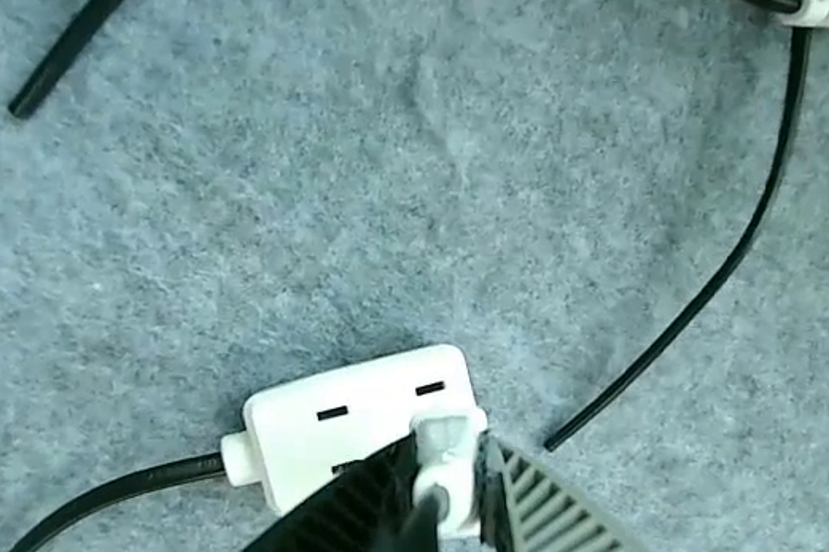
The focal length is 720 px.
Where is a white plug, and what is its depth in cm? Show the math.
Pixel: (311, 425)
Edges: (227, 477), (459, 350)
Size in the image = sqrt((459 - 227)^2 + (477 - 350)^2) = 264 px
Physical size: about 5.8 cm
Distance = focal length * physical size / size in the image = 720 * 5.8 / 264 = 15.8 cm
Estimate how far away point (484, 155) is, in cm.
16.6
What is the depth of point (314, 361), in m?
0.169
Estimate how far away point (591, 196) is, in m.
0.176
